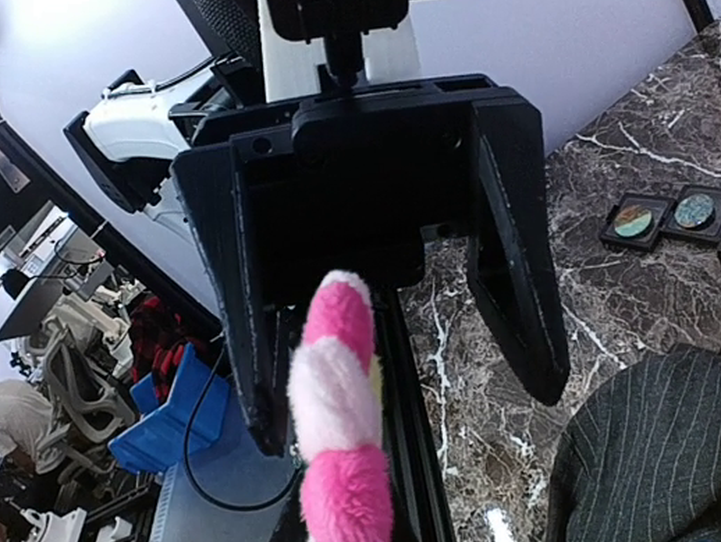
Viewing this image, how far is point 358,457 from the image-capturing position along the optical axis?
0.060m

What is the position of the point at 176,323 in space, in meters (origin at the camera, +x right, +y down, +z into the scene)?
(-0.341, 0.101, 0.837)

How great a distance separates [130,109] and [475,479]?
0.439 m

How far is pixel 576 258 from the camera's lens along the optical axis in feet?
1.608

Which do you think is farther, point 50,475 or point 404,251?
point 50,475

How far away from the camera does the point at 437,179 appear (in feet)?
0.483

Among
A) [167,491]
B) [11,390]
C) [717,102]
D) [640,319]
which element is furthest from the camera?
[11,390]

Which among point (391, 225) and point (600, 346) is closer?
point (391, 225)

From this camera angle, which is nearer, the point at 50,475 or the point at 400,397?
the point at 400,397

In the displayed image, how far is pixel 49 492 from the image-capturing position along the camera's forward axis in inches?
87.13

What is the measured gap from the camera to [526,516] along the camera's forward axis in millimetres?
335

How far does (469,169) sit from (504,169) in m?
0.028

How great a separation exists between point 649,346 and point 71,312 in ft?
9.127

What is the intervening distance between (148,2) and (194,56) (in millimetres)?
106

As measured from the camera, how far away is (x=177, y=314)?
2.674ft

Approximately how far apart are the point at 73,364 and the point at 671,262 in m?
2.624

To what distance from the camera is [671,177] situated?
452 mm

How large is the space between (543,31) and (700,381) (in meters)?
0.539

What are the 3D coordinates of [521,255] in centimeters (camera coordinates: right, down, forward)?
(3.6, -0.3, 10.3)

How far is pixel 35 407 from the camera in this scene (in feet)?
6.788

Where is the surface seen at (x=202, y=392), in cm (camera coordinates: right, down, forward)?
(-26.4, 20.5, 75.5)

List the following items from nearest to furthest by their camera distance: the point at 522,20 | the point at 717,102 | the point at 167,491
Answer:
the point at 717,102 → the point at 522,20 → the point at 167,491

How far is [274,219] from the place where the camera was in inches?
5.80
